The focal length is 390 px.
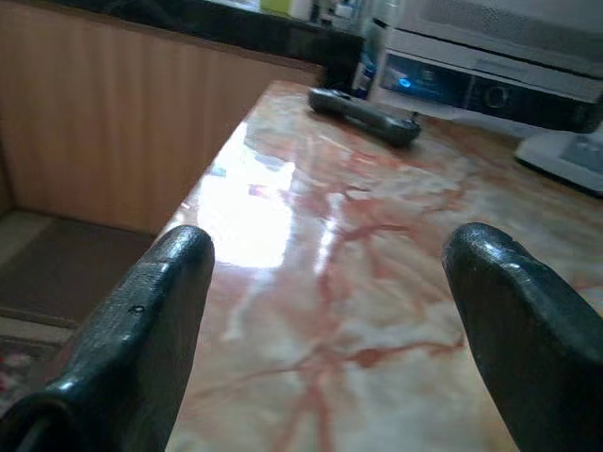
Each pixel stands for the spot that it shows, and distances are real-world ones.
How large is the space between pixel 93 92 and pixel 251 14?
473 millimetres

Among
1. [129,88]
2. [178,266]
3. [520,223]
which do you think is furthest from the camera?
[129,88]

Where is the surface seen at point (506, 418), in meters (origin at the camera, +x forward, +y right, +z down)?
(0.076, 0.040, 0.039)

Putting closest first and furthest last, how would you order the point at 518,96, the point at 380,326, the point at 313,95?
the point at 380,326 → the point at 313,95 → the point at 518,96

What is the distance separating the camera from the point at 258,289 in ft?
0.884

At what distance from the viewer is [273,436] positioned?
0.186 meters

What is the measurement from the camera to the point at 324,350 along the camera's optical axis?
0.787 feet

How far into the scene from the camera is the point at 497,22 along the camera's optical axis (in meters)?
0.809

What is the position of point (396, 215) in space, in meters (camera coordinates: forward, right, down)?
(0.413, 0.098, -0.010)

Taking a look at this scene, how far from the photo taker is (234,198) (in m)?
0.361

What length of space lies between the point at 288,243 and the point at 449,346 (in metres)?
0.146

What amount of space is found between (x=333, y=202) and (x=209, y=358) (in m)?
0.230

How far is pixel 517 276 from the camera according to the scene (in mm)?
75

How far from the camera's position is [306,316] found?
0.260m

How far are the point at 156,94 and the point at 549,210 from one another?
3.092ft

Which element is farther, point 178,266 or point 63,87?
point 63,87

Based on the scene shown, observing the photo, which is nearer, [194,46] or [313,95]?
[313,95]

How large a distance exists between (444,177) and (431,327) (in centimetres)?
31.4

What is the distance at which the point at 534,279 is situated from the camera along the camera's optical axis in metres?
0.073

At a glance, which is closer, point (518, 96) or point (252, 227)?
point (252, 227)

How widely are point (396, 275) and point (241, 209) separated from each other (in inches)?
5.84

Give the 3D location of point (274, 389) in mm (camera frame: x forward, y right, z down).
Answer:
(209, -17, 90)

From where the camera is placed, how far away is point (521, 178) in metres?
0.617
